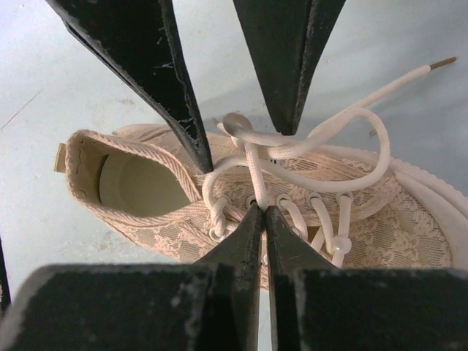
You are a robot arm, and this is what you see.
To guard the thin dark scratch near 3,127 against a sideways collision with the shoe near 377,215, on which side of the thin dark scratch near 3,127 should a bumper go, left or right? right
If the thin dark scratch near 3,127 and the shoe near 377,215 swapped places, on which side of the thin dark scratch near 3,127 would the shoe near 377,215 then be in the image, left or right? left
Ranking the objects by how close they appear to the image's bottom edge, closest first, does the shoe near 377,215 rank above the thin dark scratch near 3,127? yes
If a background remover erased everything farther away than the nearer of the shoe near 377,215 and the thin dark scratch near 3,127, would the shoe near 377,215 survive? yes
